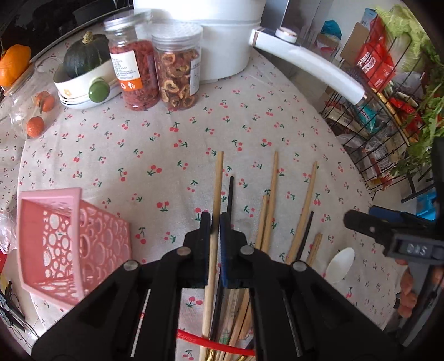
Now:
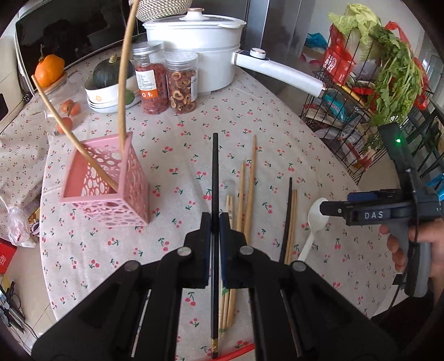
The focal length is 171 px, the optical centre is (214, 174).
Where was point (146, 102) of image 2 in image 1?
[127, 95]
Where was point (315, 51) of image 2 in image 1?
[328, 38]
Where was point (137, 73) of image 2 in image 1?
[112, 56]
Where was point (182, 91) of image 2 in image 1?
[177, 81]
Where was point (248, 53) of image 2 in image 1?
[274, 33]
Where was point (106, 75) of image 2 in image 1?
[78, 61]
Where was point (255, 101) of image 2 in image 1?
[275, 96]
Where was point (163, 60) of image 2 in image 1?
[149, 36]
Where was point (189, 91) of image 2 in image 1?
[188, 81]
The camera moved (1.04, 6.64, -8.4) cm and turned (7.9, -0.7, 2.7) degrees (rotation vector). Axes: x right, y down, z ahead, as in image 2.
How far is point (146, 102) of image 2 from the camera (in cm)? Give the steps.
Match in image 1: (127, 95)
Lens distortion: too large to triangulate
Depth by eye ≈ 29.8 cm
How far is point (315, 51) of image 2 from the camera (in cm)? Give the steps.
Match in image 1: (328, 38)
Lens distortion: too large to triangulate
Depth by eye ≈ 156.1 cm
